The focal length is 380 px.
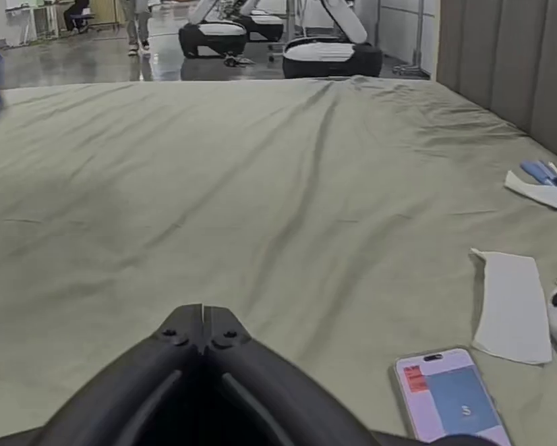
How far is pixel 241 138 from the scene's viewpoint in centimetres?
67.4

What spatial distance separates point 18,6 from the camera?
17.432 ft

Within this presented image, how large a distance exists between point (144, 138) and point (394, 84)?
0.783 meters

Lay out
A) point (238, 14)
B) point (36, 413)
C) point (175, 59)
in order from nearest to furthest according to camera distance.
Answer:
point (36, 413) → point (175, 59) → point (238, 14)

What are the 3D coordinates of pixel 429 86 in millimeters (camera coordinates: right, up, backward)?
(471, 386, -1070)

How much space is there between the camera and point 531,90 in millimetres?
704

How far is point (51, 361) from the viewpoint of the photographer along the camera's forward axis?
0.259m

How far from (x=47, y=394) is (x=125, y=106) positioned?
0.736 m

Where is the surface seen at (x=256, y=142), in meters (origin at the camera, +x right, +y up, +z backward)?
(-0.037, 0.141, -0.663)

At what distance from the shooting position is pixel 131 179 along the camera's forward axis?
1.718 feet

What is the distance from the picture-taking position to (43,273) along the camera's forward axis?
13.38 inches

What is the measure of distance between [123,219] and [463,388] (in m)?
0.393

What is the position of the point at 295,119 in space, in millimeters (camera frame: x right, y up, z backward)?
(37, 210, -773)

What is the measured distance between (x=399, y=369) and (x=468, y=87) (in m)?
0.918

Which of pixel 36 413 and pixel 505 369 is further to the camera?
pixel 505 369

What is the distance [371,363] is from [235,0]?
17.694ft

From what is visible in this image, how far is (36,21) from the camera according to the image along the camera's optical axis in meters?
5.762

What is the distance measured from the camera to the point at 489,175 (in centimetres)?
57.7

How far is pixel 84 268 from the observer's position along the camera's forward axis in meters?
0.357

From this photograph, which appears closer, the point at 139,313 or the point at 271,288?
the point at 139,313

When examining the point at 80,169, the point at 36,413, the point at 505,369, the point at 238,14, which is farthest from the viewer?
the point at 238,14

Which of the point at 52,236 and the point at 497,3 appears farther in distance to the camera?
the point at 497,3

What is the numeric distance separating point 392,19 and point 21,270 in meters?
4.194
